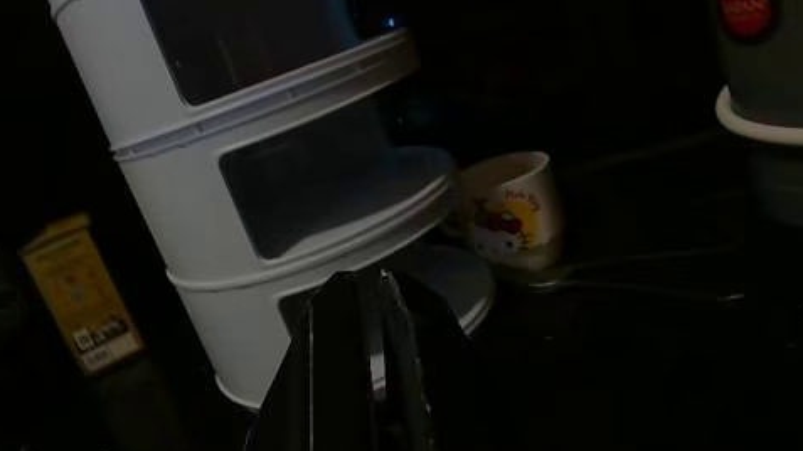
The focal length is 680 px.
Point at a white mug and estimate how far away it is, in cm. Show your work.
Location: (509, 202)
Edges: (498, 158), (523, 268)
Size in pixels = sqrt((523 - 498)^2 + (268 - 158)^2) = 113 px
True size: about 9.6 cm
Depth = focal length * true size / size in pixels = 680 * 9.6 / 113 = 57.8 cm
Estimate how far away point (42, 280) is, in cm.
66.0
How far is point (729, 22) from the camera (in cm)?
44.6
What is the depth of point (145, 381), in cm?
63.0
